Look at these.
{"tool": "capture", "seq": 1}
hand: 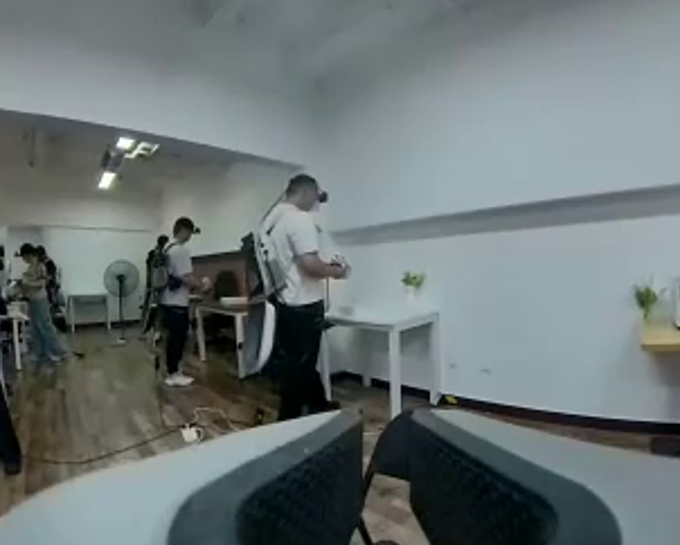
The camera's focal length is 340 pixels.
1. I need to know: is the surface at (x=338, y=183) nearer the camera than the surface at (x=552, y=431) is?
nope
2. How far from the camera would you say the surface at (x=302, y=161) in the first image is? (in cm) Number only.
338
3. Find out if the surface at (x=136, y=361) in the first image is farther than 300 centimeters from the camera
yep
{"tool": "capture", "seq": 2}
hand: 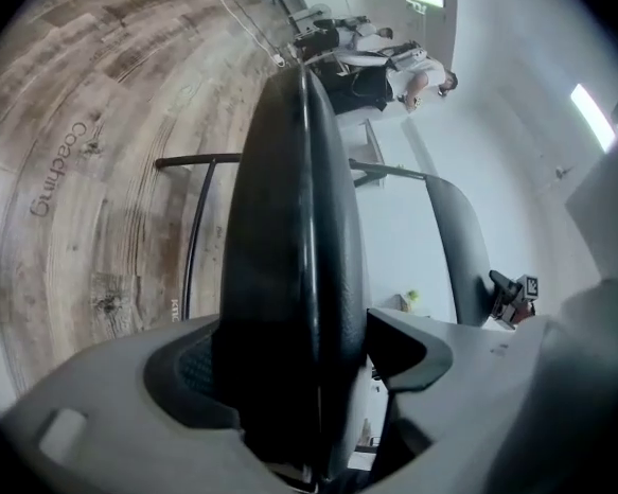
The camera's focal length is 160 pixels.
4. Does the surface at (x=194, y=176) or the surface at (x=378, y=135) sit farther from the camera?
surface at (x=378, y=135)
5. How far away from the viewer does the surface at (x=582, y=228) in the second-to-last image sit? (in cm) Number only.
182
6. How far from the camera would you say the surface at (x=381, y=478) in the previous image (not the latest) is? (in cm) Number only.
170
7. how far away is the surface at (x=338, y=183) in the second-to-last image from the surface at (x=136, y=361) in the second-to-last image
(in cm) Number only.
368
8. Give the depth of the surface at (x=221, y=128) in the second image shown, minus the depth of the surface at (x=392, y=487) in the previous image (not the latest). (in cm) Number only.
-114
